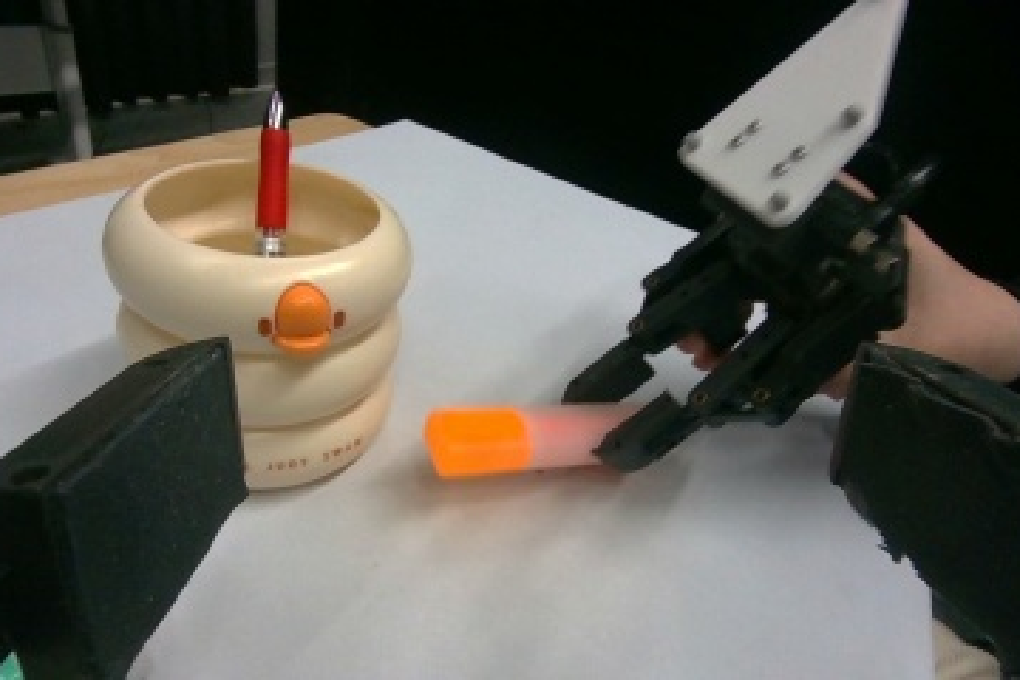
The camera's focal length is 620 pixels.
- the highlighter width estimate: 2.4 centimeters
